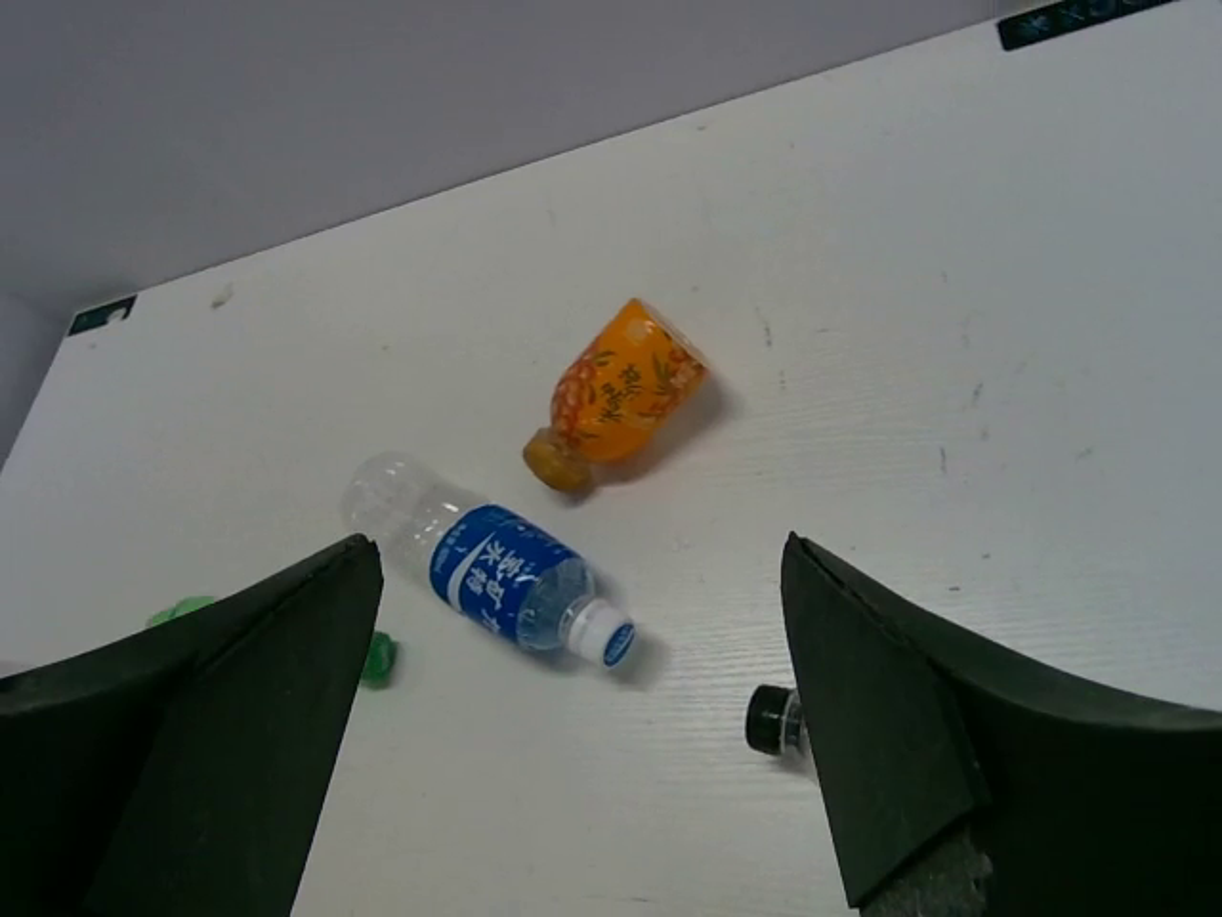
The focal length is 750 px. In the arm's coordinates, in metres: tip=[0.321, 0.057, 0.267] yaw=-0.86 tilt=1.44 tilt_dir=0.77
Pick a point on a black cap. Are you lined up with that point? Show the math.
Black cap: at (766, 711)
Going straight down, the gripper lands at: (819, 760)
Offset right in the picture ≈ -0.013 m
Offset up in the picture ≈ 0.015 m
Picture right, in the arm's axes = (cos(yaw), sin(yaw)) = (cos(-0.86), sin(-0.86)) = (0.652, -0.758)
Picture up, in the arm's axes = (-sin(yaw), cos(yaw)) = (0.758, 0.652)
Move = offset right * picture right + offset up * picture up = -0.013 * (0.652, -0.758) + 0.015 * (0.758, 0.652) = (0.003, 0.020) m
Goal = tip + move = (0.321, 0.057) + (0.003, 0.020) = (0.324, 0.077) m
Distance to move = sqrt(0.003^2 + 0.020^2) = 0.02022 m
Lined up (within 0.02 m)? 0.02022 >= 0.02, so no
